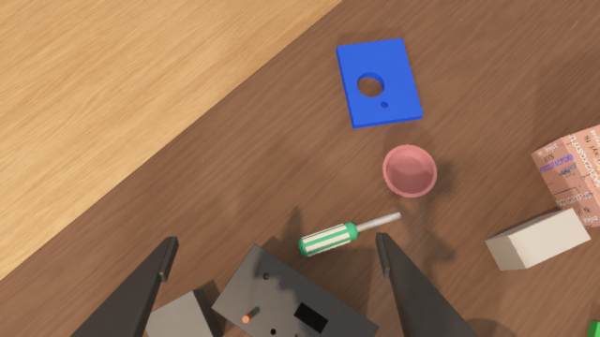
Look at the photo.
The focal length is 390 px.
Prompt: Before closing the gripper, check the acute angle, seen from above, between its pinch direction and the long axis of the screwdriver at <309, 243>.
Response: 18 deg

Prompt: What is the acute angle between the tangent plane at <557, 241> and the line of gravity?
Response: 90 deg

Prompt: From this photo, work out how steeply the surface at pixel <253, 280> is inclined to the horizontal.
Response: 0 deg

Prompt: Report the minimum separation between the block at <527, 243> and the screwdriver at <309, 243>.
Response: 8.8 cm

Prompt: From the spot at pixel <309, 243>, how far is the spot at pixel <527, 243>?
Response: 19.5 cm

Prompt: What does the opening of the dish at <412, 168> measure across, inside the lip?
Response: 4.8 cm

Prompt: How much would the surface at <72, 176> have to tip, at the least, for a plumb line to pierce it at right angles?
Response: 0 deg

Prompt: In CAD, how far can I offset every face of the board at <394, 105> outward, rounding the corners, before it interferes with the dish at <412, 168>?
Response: 3.2 cm

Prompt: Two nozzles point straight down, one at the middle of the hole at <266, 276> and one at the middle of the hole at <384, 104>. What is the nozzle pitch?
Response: 21.6 cm

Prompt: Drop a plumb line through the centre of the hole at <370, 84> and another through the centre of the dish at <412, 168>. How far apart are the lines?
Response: 10.4 cm

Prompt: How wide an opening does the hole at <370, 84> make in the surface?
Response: 3.0 cm

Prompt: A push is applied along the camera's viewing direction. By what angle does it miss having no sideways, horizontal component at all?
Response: 17 deg

